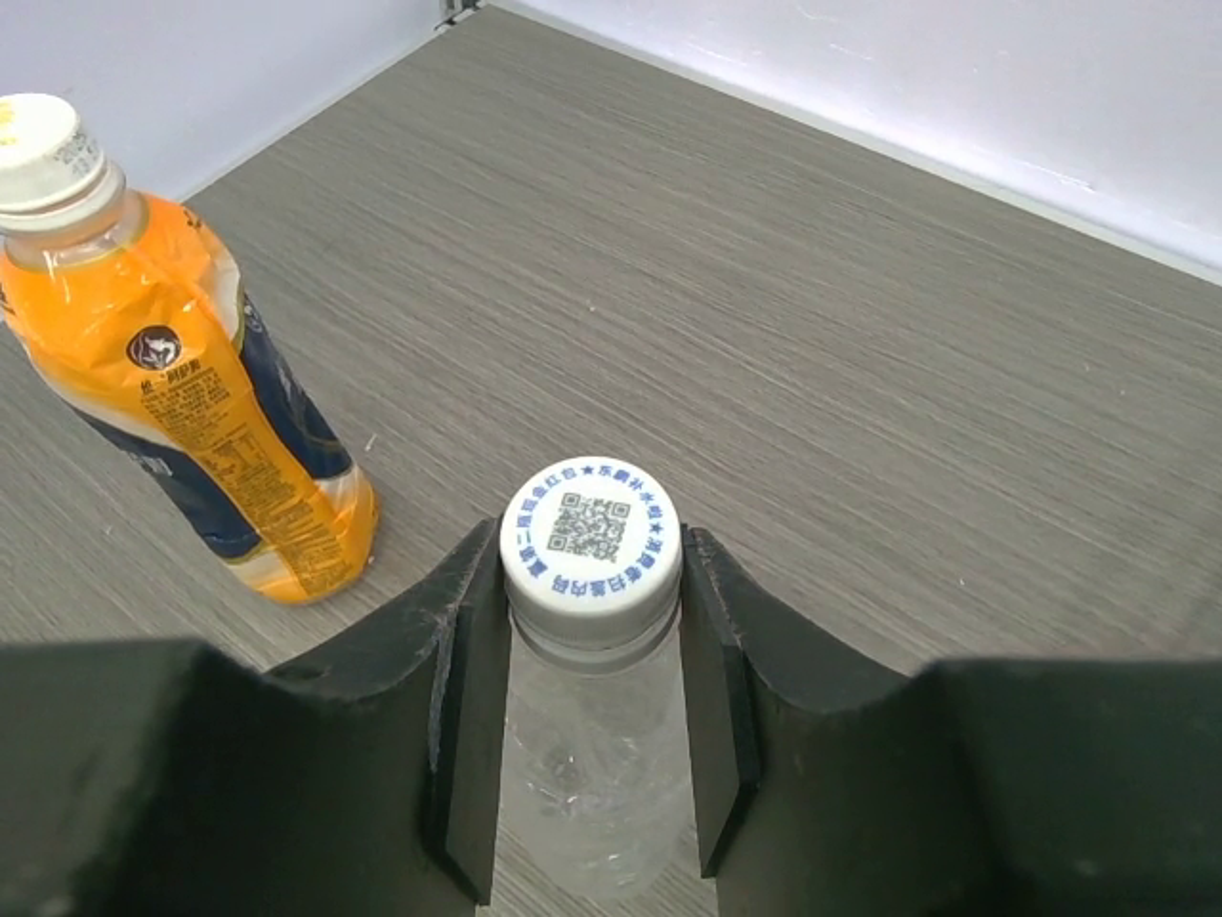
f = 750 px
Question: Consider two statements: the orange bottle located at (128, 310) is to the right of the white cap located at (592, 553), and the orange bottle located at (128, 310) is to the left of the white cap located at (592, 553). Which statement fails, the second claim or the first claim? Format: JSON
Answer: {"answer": "the first claim"}

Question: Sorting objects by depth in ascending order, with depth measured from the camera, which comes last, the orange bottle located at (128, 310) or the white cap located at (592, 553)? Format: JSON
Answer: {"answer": "the orange bottle"}

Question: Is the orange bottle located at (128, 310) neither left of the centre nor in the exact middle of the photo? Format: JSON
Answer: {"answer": "no"}

